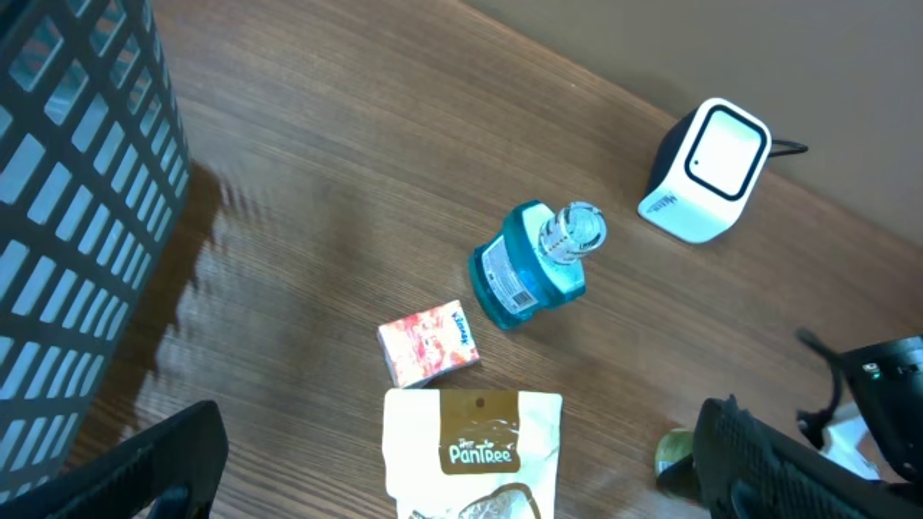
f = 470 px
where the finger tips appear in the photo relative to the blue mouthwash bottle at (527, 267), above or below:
Below
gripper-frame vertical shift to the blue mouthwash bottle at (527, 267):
73 mm down
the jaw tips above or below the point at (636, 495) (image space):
Above
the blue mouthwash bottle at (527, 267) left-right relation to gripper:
Right
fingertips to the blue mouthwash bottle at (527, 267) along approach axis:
215 mm
